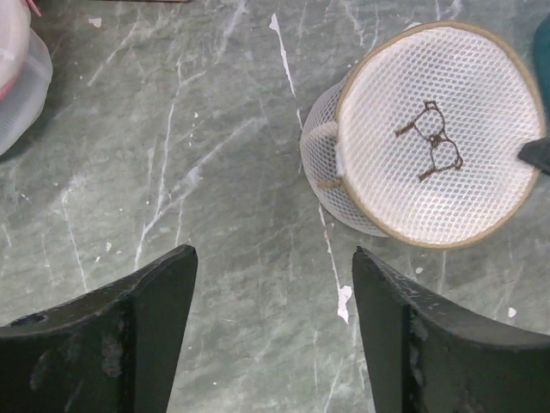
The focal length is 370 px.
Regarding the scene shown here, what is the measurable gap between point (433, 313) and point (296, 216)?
0.272 m

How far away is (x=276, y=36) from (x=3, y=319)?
1.177 ft

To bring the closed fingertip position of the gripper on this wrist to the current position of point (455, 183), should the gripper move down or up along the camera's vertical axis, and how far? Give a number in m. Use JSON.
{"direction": "up", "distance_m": 0.034}

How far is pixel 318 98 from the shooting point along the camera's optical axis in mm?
378

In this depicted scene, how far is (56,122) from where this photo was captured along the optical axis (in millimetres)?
339

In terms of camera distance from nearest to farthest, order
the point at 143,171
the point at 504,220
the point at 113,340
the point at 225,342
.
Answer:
the point at 113,340 → the point at 504,220 → the point at 225,342 → the point at 143,171

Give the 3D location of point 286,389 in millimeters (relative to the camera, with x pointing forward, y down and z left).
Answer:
(315, 156, -10)

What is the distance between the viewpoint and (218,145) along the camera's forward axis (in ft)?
1.168

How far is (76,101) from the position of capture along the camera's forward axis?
346 millimetres

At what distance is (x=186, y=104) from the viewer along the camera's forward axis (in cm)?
36.1

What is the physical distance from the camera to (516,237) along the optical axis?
38.0 cm

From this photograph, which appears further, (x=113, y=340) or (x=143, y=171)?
(x=143, y=171)

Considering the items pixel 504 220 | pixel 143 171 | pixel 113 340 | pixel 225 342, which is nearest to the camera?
pixel 113 340

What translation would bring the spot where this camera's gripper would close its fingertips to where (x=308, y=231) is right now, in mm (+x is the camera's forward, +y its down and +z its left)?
(200, 5, -32)

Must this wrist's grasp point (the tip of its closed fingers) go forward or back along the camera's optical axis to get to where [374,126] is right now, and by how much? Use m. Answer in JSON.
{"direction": "forward", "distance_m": 0.092}

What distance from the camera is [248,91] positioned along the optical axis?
0.374 m

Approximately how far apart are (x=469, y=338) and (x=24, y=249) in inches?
13.66

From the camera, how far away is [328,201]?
34.1cm

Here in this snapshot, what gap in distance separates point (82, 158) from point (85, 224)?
0.059m

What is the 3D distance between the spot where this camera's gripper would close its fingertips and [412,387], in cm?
8.1

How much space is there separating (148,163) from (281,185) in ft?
0.407

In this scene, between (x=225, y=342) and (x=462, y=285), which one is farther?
(x=462, y=285)

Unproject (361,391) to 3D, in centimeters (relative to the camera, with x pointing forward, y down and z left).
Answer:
(32.3, 16.3, -7.7)

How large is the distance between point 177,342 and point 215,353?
0.206m

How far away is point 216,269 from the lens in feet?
1.081

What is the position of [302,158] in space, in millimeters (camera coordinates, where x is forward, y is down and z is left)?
(358, -46, -27)

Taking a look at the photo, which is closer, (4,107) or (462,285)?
(4,107)
